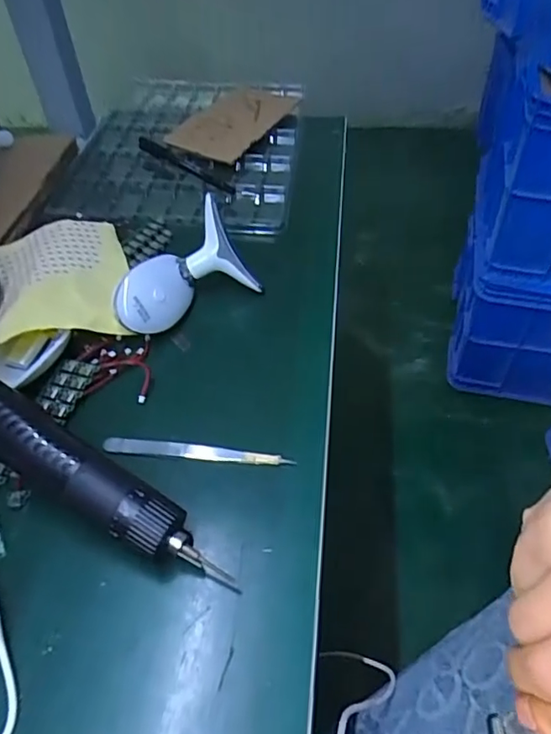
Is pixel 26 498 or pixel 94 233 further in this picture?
pixel 94 233

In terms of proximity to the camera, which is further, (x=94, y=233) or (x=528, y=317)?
(x=528, y=317)

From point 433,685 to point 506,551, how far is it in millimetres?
818

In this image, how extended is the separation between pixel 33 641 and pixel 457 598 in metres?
1.02

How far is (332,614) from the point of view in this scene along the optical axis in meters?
1.13

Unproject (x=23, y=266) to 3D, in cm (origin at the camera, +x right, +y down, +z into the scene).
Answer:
(-19.7, -7.8, 42.3)

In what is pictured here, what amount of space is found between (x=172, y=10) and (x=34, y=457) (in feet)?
2.78

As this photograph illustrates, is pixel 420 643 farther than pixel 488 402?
No

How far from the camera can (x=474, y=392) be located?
1.27m

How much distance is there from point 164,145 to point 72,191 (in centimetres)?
11.6

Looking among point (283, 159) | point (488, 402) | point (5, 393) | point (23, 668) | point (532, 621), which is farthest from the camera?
point (488, 402)

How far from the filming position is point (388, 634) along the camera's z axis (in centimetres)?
111.3

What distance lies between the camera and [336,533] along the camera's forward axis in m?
1.15

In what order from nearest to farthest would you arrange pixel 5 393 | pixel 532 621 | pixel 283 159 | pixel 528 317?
pixel 532 621 → pixel 5 393 → pixel 283 159 → pixel 528 317

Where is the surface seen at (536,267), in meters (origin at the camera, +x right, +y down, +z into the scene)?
(0.484, -0.185, 1.003)

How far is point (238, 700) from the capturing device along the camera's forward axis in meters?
0.27

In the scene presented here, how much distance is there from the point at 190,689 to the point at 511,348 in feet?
3.48

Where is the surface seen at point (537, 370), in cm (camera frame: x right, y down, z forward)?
(57.2, 0.8, 118.3)

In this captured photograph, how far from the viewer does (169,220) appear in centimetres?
51.8

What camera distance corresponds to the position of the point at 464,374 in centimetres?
125.0

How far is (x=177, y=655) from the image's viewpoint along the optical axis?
27.9 cm

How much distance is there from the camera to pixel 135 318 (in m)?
0.40

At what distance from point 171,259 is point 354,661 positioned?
37.3cm
